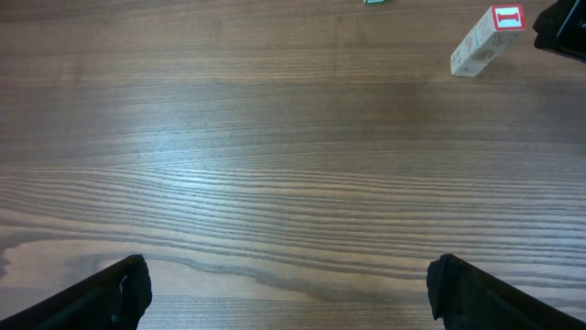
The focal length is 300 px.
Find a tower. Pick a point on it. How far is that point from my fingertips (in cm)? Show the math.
Where the fingertips would meet: pixel (291, 271), depth ≈ 9.5 cm
Tower: pixel (485, 41), depth ≈ 30.9 cm
Ahead = object depth - fingertip depth = 30.9 - 9.5 = 21.4 cm
Right of the fingertips ≈ 20.2 cm
Down from the fingertips ≈ -16.4 cm
Total distance = sqrt(ahead^2 + right^2 + down^2) = sqrt(21.4^2 + 20.2^2 + (-16.4)^2) = 33.7 cm
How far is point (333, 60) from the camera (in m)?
0.40
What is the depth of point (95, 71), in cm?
42.2
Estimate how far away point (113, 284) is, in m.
0.08
